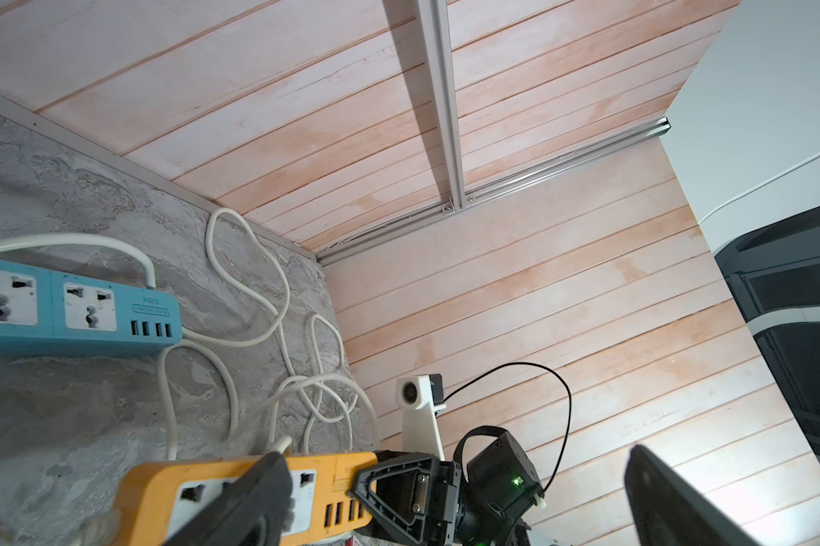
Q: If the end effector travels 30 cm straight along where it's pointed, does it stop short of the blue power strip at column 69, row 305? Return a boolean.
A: False
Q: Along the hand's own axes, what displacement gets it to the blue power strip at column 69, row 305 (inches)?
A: In the end effector's own frame, reaching the blue power strip at column 69, row 305 takes a move of 11.3 in to the left, 1.7 in down and 5.9 in forward.
